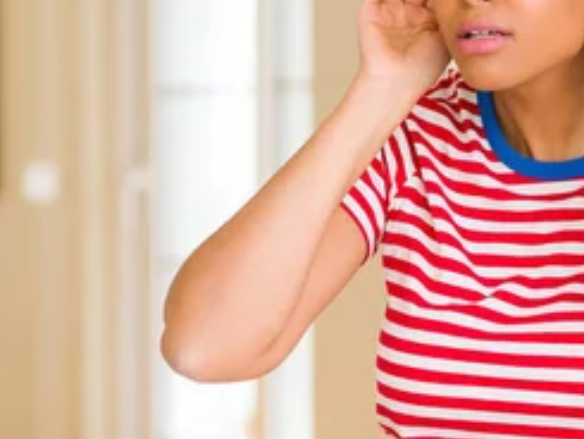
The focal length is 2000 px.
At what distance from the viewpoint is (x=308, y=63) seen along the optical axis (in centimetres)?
464

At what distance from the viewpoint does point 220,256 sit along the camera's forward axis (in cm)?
187

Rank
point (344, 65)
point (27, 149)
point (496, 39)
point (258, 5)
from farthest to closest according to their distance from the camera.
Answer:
point (27, 149), point (258, 5), point (344, 65), point (496, 39)

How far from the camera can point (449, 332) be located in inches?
67.2

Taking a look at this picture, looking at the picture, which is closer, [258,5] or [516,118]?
[516,118]

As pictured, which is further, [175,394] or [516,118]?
[175,394]

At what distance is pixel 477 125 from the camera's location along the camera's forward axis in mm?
1853

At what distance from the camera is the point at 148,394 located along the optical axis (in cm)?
528

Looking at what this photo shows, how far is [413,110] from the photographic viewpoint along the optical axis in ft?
6.33

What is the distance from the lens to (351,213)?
190 cm

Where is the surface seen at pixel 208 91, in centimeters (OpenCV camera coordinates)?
(-21, -32, 503)

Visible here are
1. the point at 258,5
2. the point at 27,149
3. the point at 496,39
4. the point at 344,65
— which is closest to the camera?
the point at 496,39

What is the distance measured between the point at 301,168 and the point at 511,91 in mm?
208

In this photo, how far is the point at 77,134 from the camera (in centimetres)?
539

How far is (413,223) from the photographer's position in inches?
71.2

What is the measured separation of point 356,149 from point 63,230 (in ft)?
11.9

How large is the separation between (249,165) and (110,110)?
0.58 metres

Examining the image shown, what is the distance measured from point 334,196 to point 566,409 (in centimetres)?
34

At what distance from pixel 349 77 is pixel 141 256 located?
4.85 ft

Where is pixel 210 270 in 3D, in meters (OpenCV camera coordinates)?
(-0.07, 0.05, 1.87)

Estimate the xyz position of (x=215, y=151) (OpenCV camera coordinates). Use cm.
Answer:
(-19, -17, 501)

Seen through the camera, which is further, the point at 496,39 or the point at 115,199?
the point at 115,199

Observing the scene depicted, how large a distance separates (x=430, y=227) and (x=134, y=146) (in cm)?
356
